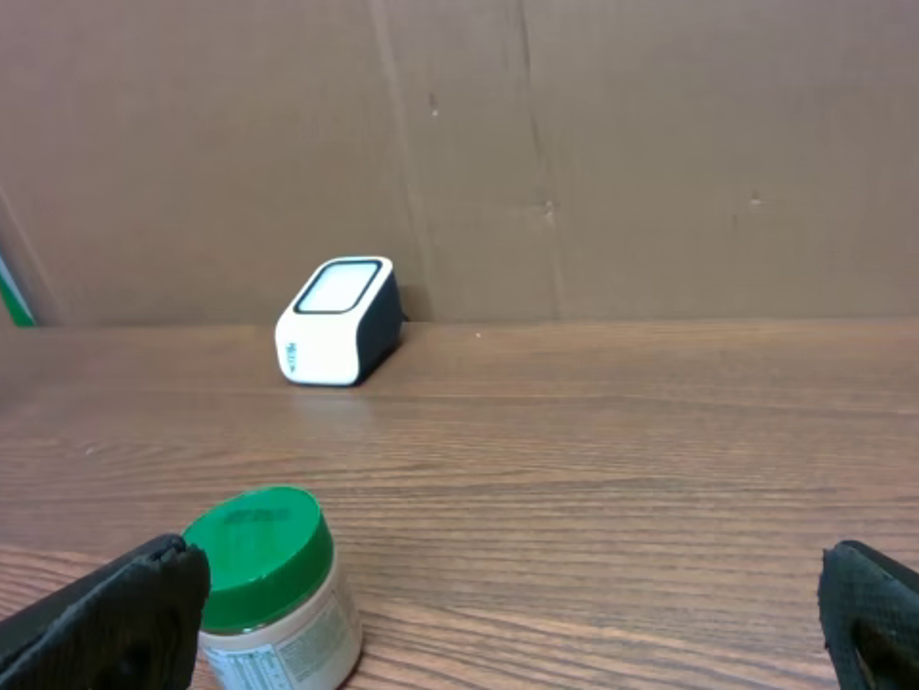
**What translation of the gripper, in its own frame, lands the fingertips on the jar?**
10.2 cm to the left, 14.2 cm down and 11.4 cm forward

